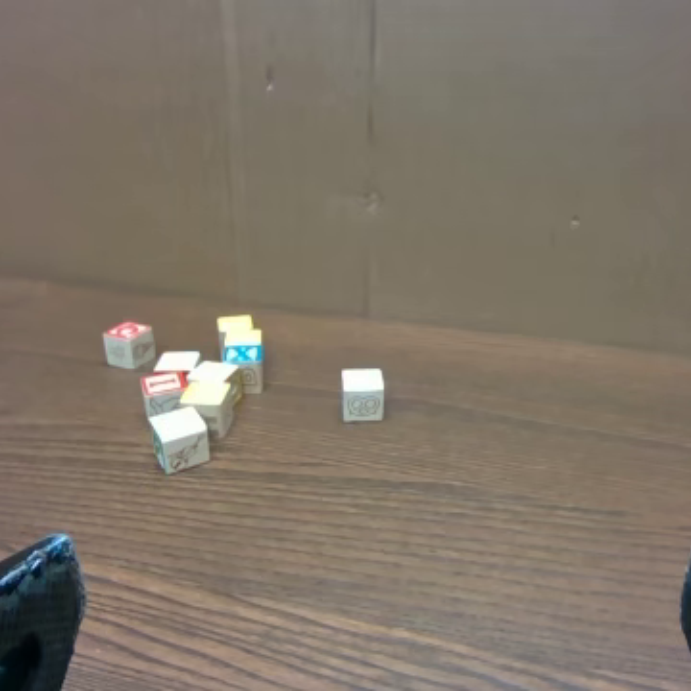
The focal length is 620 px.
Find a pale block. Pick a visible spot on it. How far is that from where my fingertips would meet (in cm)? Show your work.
Where the fingertips would meet: pixel (377, 571), depth: about 9.5 cm
Pale block: pixel (125, 338), depth: about 52.8 cm
Forward = object depth - fingertip depth = 52.8 - 9.5 = 43.3 cm
Right of the fingertips: about -21.5 cm
Down from the fingertips: about -3.9 cm
Total distance = sqrt(forward^2 + right^2 + down^2) = sqrt(43.3^2 + (-21.5)^2 + (-3.9)^2) = 48.5 cm
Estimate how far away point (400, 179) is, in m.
0.584
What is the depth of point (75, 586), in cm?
9.5
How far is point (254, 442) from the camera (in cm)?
44.5
